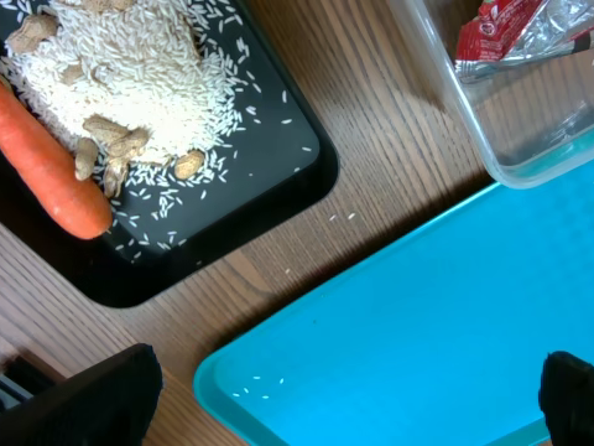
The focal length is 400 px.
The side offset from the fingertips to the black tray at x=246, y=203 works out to 7.3 cm left.
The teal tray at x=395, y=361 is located 28.7 cm from the end effector's fingertips.
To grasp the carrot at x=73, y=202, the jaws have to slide left.
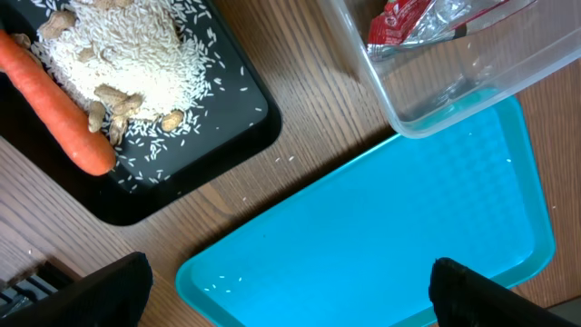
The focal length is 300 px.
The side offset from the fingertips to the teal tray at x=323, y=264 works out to 4.0 cm right.
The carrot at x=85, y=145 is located 22.6 cm from the end effector's fingertips.
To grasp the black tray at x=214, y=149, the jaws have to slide left.
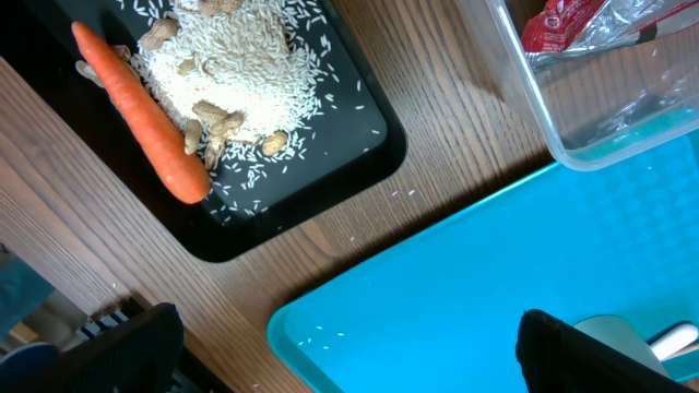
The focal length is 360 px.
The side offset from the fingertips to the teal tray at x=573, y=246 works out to 19.8 cm right.
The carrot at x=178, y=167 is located 20.9 cm from the end effector's fingertips.
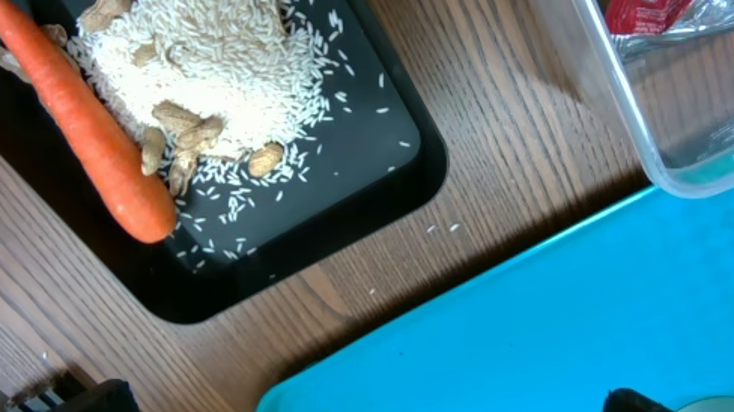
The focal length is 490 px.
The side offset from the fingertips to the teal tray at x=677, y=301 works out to 19.8 cm right.
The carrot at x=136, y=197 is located 20.9 cm from the end effector's fingertips.
